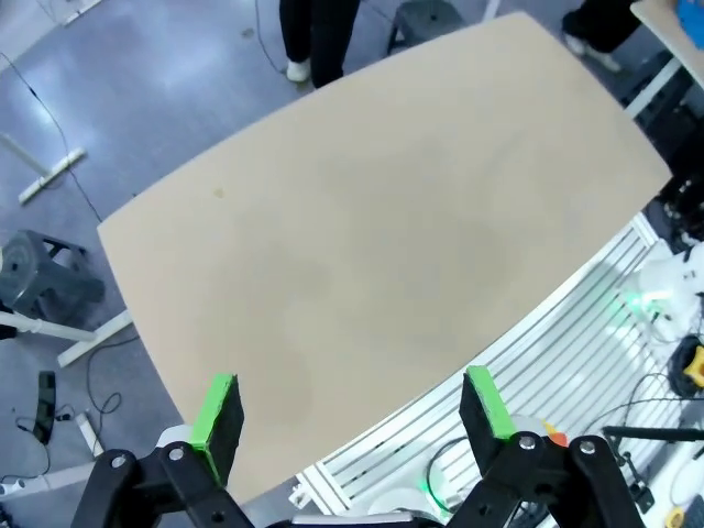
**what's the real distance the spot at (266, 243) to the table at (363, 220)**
17.6 centimeters.

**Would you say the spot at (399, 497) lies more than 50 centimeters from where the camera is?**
Yes.

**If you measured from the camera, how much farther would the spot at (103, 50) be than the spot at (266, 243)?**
126.3 centimeters.

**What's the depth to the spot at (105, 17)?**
205.0 centimeters.

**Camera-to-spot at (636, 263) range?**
82.9 centimeters.

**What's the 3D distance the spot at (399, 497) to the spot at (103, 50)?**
283.2 centimeters.

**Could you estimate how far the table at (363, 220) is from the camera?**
70.5 centimeters.

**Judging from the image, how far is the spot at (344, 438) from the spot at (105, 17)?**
308.8 centimeters.

